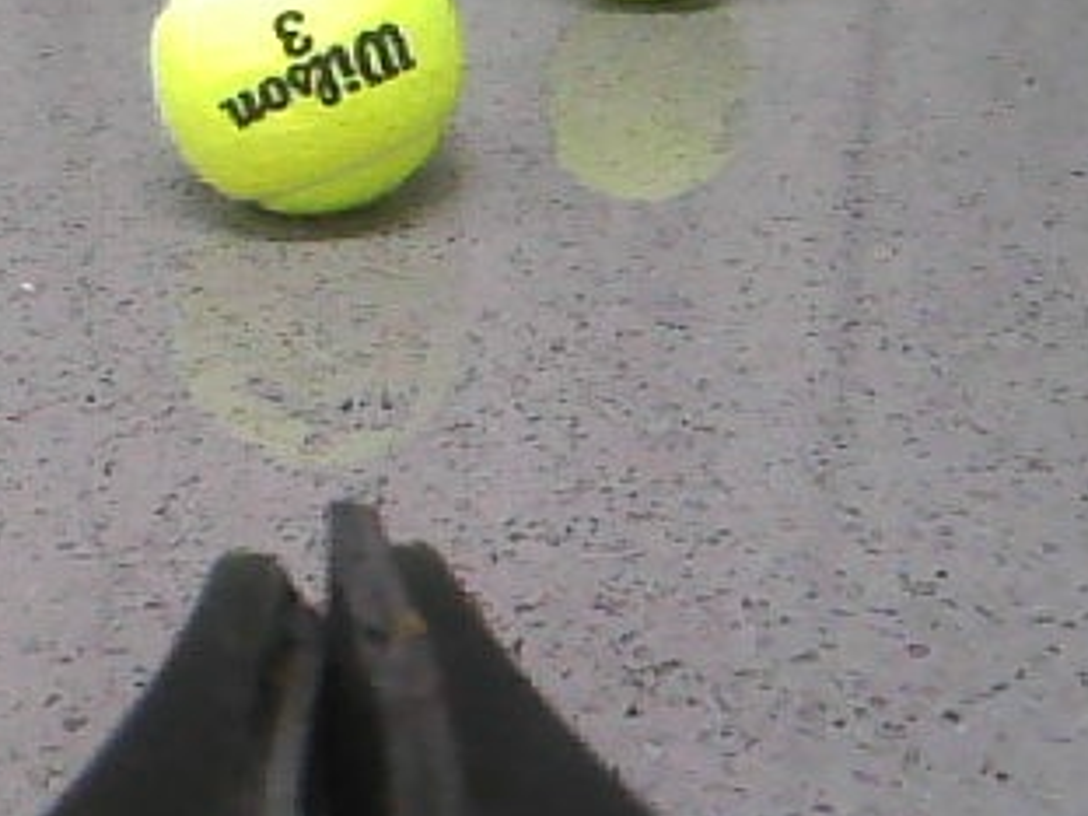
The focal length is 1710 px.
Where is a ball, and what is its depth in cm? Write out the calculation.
Position in the image: (309, 33)
Edges: (152, 57), (463, 57)
Span in pixels = 463 - 152 = 311 px
Real span ≈ 6.8 cm
Depth = focal length × real span / span in pixels = 1710 × 6.8 / 311 = 37.4 cm
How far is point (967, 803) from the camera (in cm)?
21.3
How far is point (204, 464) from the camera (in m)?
0.298
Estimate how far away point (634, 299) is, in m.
0.346
